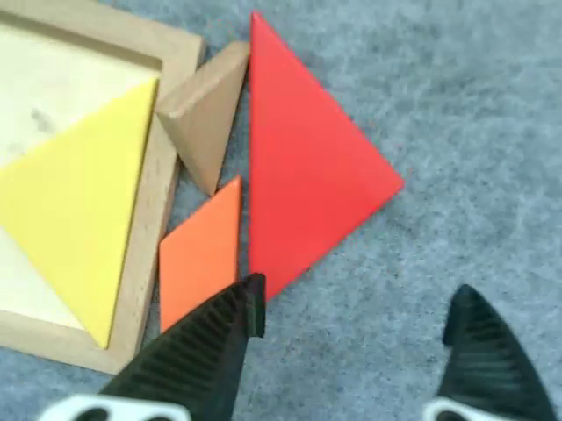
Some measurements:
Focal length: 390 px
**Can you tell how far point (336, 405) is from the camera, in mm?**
155 millimetres from the camera.

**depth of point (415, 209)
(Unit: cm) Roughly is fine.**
The depth is 13 centimetres.

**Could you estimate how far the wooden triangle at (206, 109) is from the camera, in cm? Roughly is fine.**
Maybe 11 centimetres.

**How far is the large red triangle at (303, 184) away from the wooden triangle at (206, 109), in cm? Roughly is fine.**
About 4 centimetres apart.

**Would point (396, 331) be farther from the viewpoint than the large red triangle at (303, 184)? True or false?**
true

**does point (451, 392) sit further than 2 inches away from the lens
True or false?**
true

